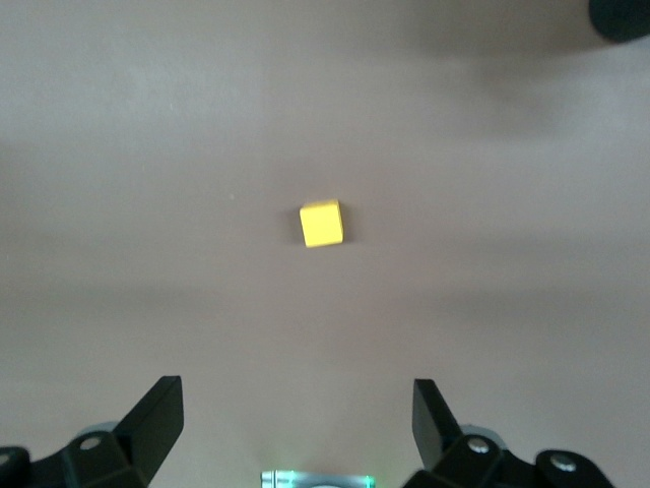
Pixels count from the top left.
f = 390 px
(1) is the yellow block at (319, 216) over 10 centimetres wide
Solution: no
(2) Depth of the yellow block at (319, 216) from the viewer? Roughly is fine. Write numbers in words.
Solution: fifty-one centimetres
